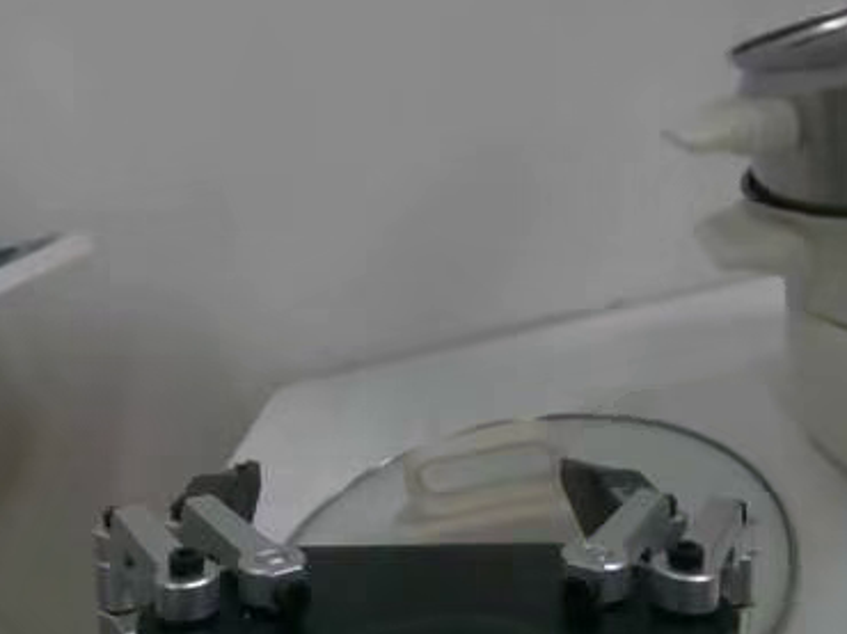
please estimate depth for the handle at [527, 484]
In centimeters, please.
It's about 40.4 centimeters away.
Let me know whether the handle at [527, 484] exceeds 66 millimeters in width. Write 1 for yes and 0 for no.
0
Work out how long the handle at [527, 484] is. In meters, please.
0.082 meters, roughly.
